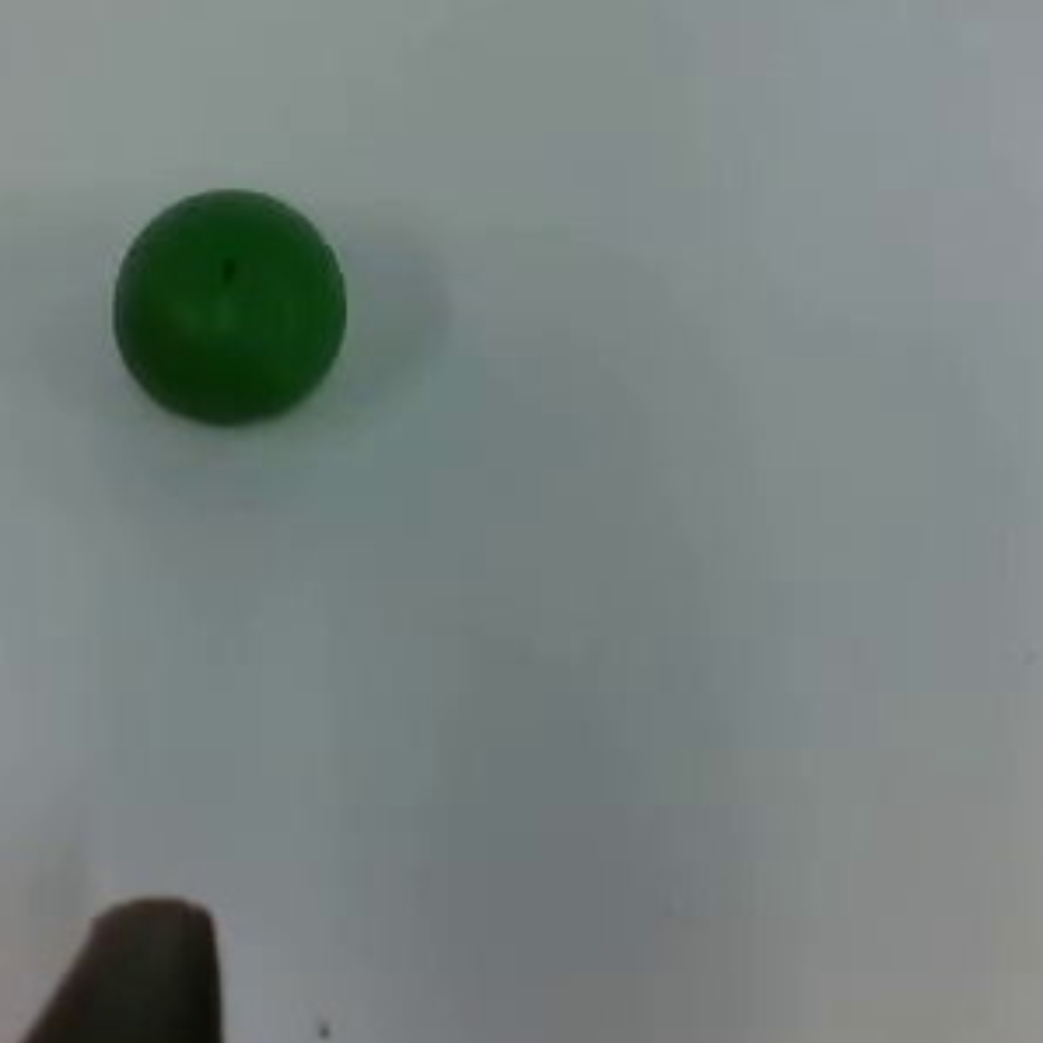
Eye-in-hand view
> Across, is the green ball bigger than 3 cm? (Y/N)
Y
> From this vantage point, how far off is the green ball? Reply in plain English.
39.1 cm.
